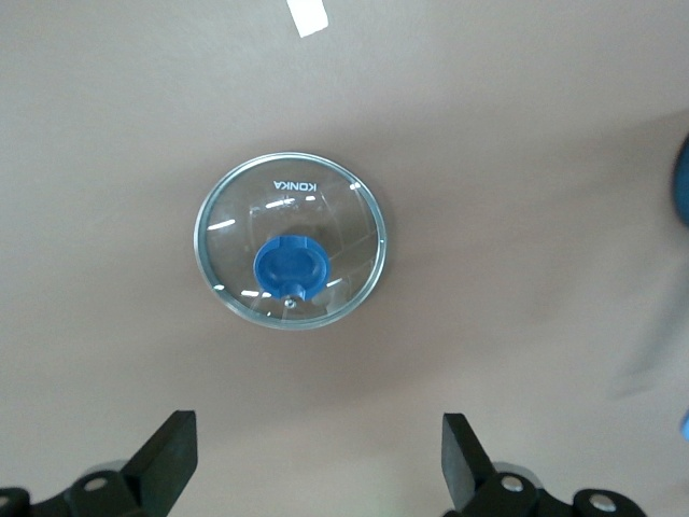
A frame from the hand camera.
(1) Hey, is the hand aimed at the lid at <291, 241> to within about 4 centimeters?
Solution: no
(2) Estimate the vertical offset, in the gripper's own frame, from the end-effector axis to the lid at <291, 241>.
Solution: up by 6.4 centimeters
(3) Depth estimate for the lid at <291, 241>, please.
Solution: approx. 33.3 centimeters
